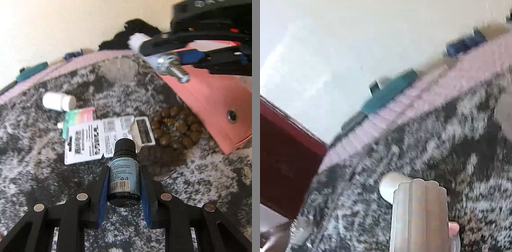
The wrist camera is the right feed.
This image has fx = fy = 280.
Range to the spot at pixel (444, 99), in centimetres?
It's roughly 48.1 centimetres from the lens.
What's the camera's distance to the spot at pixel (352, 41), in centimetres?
It's about 71.0 centimetres away.
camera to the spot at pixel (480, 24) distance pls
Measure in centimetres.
Maybe 58.8 centimetres.
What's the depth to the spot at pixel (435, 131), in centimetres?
43.6 centimetres or so.
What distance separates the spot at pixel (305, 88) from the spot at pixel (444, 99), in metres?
Straight line: 0.534 metres.
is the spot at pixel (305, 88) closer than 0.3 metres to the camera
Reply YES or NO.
NO
